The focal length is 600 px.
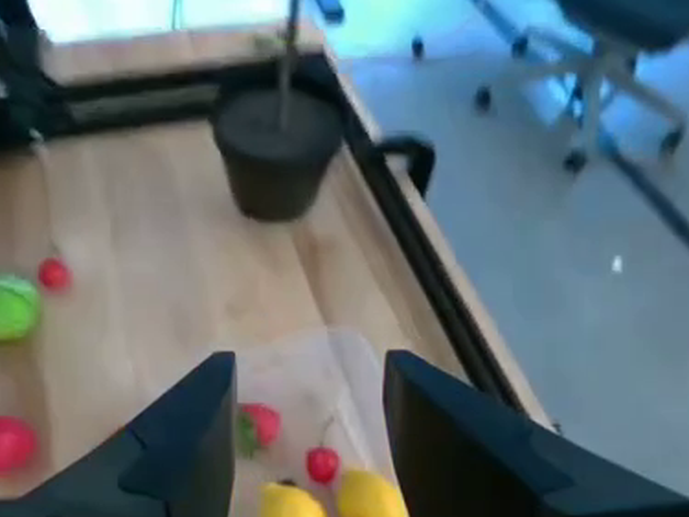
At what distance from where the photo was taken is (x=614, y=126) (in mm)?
2162

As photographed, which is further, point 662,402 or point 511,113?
point 511,113

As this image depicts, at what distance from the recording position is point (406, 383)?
92 millimetres

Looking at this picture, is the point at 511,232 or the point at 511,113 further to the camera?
the point at 511,113

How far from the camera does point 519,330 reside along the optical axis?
5.146 ft

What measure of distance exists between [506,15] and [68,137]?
2.300 m

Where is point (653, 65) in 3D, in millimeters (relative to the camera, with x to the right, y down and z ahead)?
(1138, -720, 2426)

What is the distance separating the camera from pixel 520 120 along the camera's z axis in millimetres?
2113

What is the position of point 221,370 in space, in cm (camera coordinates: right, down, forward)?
(-2.0, 1.8, 9.4)

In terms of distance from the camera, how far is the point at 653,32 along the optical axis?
5.609 ft

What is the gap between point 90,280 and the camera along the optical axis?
18.88 inches

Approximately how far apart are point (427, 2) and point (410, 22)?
18.1 centimetres

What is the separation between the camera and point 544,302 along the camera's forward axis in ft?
5.376

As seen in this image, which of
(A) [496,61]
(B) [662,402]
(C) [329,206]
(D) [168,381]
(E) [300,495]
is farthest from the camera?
(A) [496,61]

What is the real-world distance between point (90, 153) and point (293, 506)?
0.400 metres

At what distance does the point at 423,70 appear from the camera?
2.223m

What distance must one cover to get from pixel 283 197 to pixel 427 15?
218.4 centimetres

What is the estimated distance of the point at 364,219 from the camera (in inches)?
22.50

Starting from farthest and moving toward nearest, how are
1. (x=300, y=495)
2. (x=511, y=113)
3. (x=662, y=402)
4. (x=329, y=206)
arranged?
(x=511, y=113)
(x=662, y=402)
(x=329, y=206)
(x=300, y=495)

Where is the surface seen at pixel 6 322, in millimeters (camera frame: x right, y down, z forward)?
(-253, 48, 414)

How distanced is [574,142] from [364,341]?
180.4 centimetres

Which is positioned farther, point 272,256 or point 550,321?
point 550,321

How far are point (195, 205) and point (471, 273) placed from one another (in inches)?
47.64
